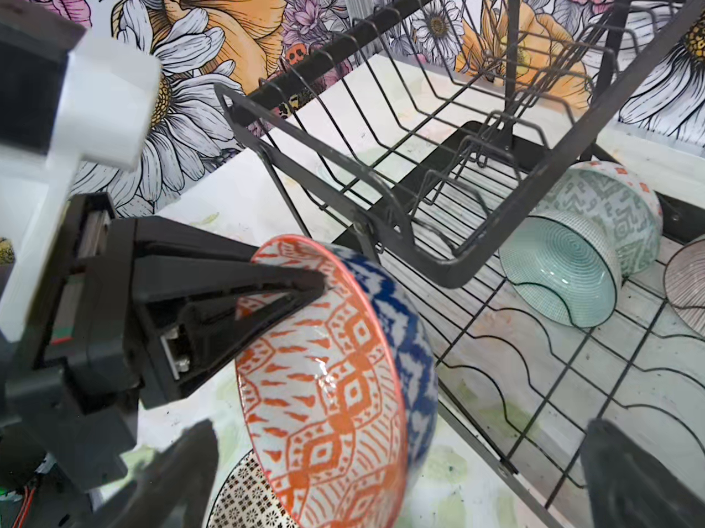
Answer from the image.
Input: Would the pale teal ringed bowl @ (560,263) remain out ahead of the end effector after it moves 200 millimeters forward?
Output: yes
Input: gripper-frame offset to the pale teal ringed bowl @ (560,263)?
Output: Move 16 centimeters right, 11 centimeters down and 25 centimeters forward.
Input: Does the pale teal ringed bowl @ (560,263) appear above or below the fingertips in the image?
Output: The pale teal ringed bowl @ (560,263) appears above the fingertips in the image.
